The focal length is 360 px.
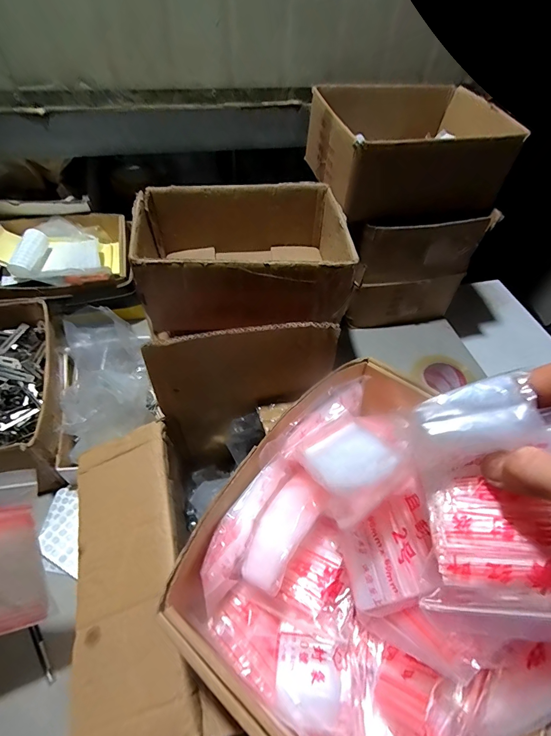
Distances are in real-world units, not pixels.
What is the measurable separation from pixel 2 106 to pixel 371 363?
2.385 feet

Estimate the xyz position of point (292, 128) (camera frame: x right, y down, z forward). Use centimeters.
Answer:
(3.5, -47.9, 73.9)

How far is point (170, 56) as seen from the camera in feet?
2.094

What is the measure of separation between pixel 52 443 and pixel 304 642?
17.18 inches

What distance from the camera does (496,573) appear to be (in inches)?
7.08

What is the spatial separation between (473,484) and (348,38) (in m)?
0.812

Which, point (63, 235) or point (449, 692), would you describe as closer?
point (449, 692)

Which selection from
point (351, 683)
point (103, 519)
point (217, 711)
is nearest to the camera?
point (351, 683)

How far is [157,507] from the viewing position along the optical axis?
0.372m

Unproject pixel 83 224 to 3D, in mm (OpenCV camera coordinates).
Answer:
(-419, -310, 798)

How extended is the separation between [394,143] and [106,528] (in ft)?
2.065

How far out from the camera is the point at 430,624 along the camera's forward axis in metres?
0.231

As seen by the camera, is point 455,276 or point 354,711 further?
point 455,276

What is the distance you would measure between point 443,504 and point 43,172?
2.925ft

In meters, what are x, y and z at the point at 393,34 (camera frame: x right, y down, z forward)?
(0.218, -0.613, 0.682)

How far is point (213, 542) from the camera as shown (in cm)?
27.6

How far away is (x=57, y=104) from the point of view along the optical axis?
2.042 ft

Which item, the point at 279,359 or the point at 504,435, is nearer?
the point at 504,435

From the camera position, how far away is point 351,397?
384 millimetres

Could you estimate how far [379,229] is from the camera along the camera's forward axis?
62.8 cm

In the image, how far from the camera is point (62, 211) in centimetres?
76.3

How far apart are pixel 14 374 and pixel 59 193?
0.420 meters

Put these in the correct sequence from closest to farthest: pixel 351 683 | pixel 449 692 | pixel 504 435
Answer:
pixel 504 435, pixel 449 692, pixel 351 683
